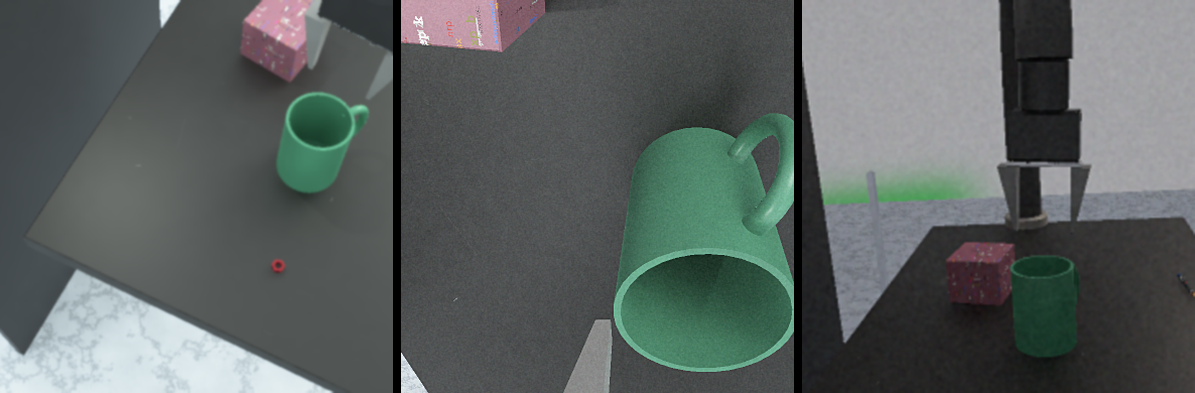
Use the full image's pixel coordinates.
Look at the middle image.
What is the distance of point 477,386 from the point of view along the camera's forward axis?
1.357 ft

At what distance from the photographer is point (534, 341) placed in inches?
14.35

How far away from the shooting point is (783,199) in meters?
0.15

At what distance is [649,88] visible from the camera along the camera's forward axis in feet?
0.74

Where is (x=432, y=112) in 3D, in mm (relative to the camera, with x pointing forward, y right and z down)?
(253, -92, -48)

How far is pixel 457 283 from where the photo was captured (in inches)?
13.19

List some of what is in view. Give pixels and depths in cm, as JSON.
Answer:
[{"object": "mug", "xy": [710, 216], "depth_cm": 16.9}]

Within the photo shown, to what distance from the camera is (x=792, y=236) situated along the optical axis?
0.27 metres

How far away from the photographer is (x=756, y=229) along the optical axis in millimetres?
163

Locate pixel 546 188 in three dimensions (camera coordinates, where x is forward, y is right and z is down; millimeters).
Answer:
(273, -31, -5)

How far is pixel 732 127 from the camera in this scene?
231 millimetres
